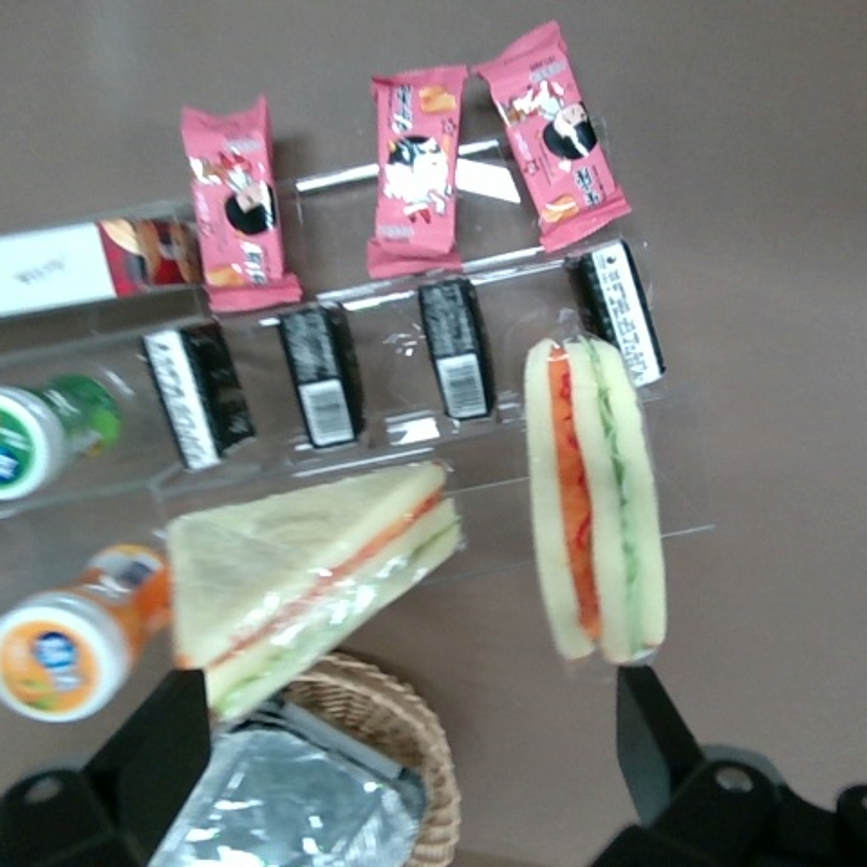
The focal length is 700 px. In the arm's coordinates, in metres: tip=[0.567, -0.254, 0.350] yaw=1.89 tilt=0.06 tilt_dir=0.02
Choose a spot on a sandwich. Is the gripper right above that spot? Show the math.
Sandwich: pixel (595, 503)
Where the gripper would land: (460, 415)
Gap right in the picture ≈ 0.063 m
Gap up in the picture ≈ -0.004 m
Picture right, in the arm's axes = (cos(yaw), sin(yaw)) = (cos(1.89), sin(1.89)) = (-0.314, 0.949)
Picture up, in the arm's axes = (-sin(yaw), cos(yaw)) = (-0.949, -0.314)
Move = gap right * picture right + gap up * picture up = 0.063 * (-0.314, 0.949) + (-0.004) * (-0.949, -0.314) = (-0.016, 0.061) m
New position = tip + move = (0.567, -0.254) + (-0.016, 0.061) = (0.551, -0.193) m
Distance to move = sqrt((-0.016)^2 + 0.061^2) = 0.063 m
Lined up (within 0.02 m)? 0.063 >= 0.02, so no
